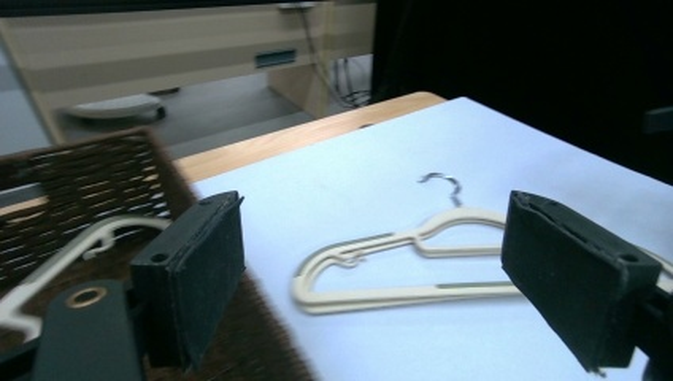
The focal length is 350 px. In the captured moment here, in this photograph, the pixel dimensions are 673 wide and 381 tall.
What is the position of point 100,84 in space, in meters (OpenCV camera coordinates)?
(-0.844, -0.378, 1.220)

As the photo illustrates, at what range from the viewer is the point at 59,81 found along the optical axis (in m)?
1.143

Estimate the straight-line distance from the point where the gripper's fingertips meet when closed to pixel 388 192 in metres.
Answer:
0.347

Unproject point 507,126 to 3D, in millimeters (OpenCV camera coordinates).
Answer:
(317, -120, 640)

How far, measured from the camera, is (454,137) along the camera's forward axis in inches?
23.31

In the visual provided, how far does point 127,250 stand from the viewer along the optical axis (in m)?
0.341

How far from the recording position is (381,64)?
158.0 cm

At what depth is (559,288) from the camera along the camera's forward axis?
7.7 cm

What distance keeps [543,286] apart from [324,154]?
1.466 ft

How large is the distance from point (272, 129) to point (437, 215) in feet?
4.874

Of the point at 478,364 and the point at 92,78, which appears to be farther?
the point at 92,78

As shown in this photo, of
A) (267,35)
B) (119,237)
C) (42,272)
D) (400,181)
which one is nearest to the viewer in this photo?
(42,272)

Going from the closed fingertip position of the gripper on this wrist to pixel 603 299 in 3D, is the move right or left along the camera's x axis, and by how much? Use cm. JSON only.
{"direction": "right", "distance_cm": 4.1}

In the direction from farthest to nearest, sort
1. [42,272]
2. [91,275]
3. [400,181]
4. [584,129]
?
1. [584,129]
2. [400,181]
3. [91,275]
4. [42,272]

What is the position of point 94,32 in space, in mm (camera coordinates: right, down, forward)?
(-804, -524, 1131)

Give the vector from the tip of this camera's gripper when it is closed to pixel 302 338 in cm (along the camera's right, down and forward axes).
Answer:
(-3.9, 11.7, 17.4)

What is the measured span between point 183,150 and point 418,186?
138.9cm

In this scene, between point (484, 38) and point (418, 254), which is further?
point (484, 38)

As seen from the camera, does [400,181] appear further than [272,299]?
Yes

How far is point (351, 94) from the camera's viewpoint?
2.059 metres

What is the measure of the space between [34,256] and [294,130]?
1.303 feet

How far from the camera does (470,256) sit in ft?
1.237

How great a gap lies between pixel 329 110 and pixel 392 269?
1.689 meters

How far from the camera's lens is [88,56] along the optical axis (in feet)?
3.784

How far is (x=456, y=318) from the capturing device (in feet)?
1.030

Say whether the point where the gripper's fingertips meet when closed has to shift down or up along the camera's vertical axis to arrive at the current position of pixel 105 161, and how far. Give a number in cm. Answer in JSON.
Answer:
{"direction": "up", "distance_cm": 3.4}

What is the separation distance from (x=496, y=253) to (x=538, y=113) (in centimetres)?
86.5
